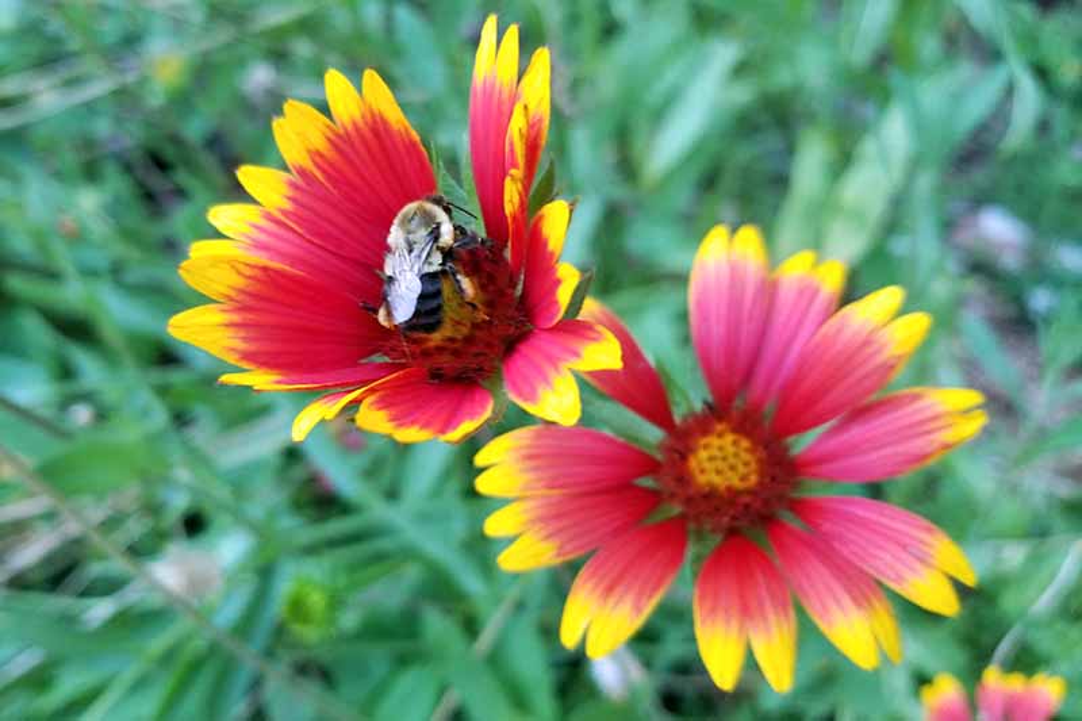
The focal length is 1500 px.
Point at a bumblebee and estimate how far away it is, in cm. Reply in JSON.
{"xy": [422, 265], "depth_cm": 17.1}
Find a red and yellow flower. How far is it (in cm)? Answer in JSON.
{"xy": [747, 474], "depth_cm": 18.6}
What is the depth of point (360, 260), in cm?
18.1
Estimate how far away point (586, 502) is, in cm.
17.3
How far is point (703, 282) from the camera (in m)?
0.189
